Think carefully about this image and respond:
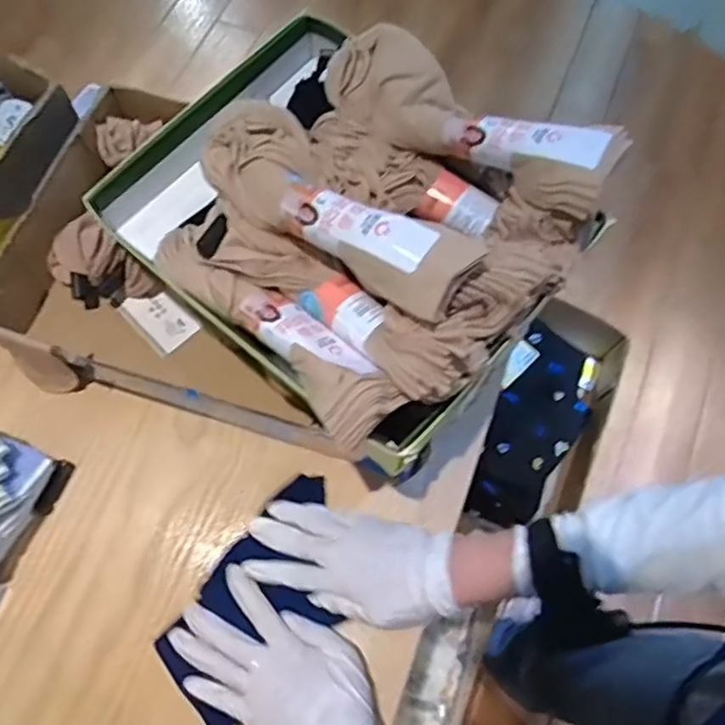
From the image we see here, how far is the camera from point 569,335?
3.426ft

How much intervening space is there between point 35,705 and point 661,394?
1.668 m

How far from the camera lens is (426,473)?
0.580 m

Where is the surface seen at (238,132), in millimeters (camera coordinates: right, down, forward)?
(-92, -171, 463)

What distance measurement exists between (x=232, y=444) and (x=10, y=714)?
0.273 m

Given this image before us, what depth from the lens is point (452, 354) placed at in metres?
0.398

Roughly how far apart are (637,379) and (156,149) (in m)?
1.562

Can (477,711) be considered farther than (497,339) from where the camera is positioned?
Yes

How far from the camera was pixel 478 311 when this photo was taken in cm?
43.2

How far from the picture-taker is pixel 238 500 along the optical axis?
22.56 inches

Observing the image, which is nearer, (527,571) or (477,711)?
(527,571)

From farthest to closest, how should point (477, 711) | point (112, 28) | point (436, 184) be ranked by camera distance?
1. point (112, 28)
2. point (477, 711)
3. point (436, 184)

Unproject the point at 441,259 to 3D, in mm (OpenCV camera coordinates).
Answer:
(52, -67, 408)

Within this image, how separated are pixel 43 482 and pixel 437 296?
0.391 m

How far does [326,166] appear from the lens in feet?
1.572

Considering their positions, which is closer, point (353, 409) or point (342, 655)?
point (353, 409)

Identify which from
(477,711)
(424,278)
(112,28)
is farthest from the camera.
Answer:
(112,28)

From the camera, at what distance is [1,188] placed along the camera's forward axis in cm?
59.7

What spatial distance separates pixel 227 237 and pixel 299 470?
223mm

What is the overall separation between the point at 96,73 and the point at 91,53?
12.7 centimetres

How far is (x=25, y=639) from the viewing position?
0.524m

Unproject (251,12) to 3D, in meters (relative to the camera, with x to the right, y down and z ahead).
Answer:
(-0.400, -1.263, 2.255)

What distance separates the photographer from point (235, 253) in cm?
47.0
